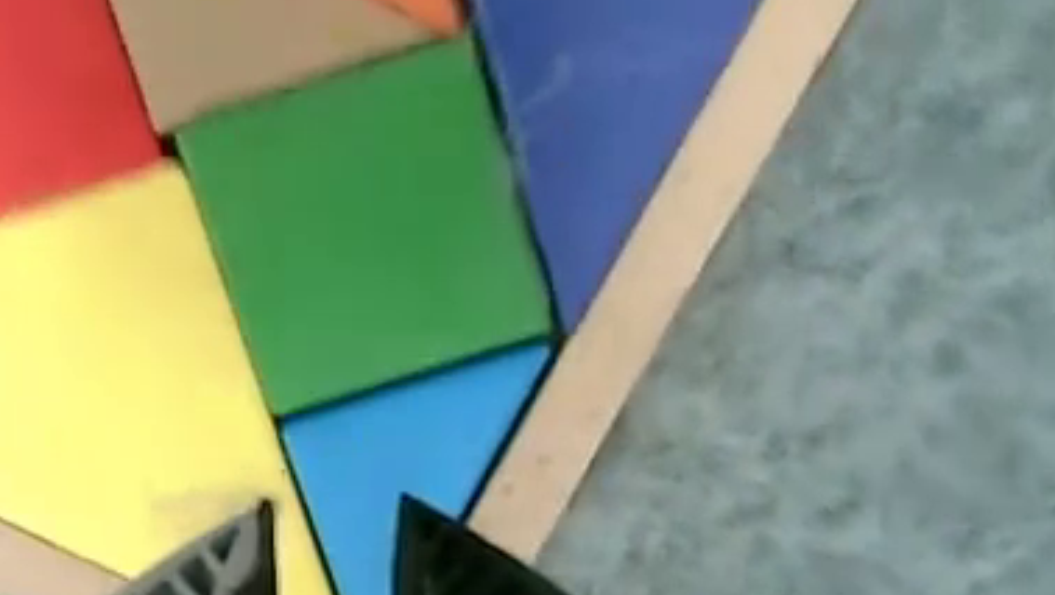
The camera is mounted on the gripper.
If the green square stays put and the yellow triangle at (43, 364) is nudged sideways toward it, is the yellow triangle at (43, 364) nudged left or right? Right.
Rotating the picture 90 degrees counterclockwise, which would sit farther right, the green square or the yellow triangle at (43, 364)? The yellow triangle.
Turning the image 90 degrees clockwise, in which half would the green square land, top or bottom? Top.
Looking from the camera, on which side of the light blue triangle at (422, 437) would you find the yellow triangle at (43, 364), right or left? Left.
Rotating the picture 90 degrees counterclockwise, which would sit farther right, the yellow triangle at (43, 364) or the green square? The yellow triangle.
